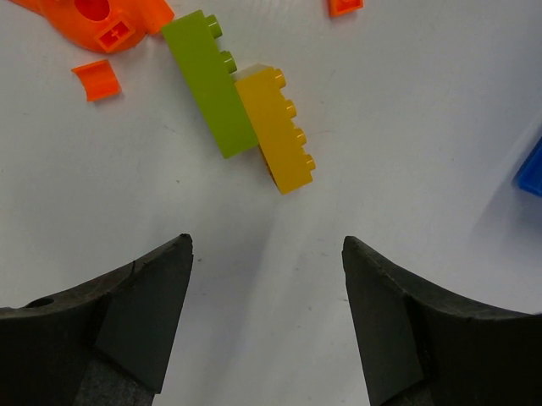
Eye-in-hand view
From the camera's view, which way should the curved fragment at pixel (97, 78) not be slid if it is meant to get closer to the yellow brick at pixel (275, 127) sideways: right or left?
left

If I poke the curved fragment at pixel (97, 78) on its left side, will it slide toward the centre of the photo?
yes

